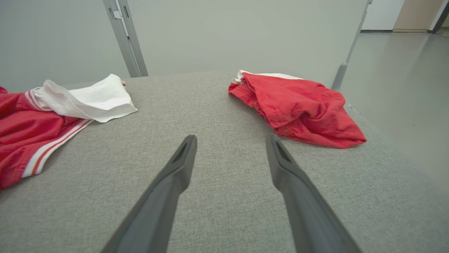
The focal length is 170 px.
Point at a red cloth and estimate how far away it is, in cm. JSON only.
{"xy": [298, 105], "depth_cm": 21.1}
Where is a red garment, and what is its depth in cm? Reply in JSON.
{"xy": [36, 130], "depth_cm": 21.4}
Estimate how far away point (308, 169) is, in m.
0.20
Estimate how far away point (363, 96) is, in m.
1.60
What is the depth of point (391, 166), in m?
0.21
